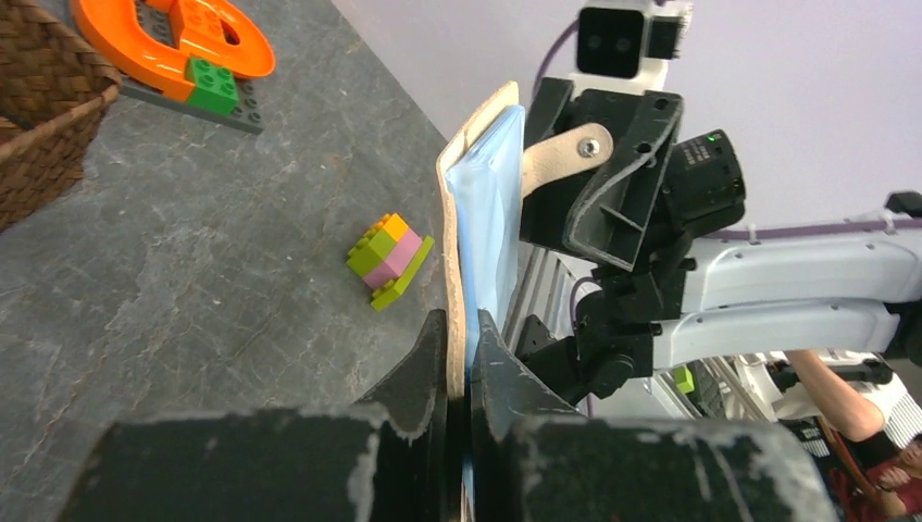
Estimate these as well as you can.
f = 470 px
Is the arm lined up on the beige cover at pixel (x=555, y=162), give or take 3 cm? (yes/no)

No

whats the distance gripper tips -> the small coloured brick block at pixel (x=388, y=271)
Give it in cm. Roughly is fine.

26

Can you tell how far the beige cover at pixel (x=555, y=162) is from the camera in cm? Roughly is fine.

23

Distance of the basket at pixel (x=59, y=78) from the gripper fingertips in cm? Roughly is fine.

25

